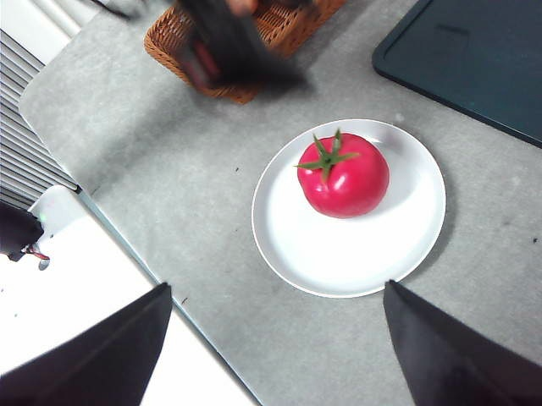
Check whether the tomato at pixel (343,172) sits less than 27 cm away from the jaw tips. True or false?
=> true
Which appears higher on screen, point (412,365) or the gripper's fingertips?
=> the gripper's fingertips
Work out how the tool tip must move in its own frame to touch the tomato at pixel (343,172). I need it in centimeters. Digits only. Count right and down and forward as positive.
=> +5.5, +2.1, +20.4
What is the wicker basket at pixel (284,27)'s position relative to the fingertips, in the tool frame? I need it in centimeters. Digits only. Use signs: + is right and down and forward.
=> +0.8, -9.9, +35.9
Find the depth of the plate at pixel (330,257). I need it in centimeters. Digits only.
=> 36.4
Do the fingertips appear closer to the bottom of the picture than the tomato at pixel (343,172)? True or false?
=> true
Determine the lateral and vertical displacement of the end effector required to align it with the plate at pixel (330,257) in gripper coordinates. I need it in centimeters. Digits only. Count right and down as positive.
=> +5.0, +10.9
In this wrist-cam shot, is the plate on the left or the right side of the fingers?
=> right
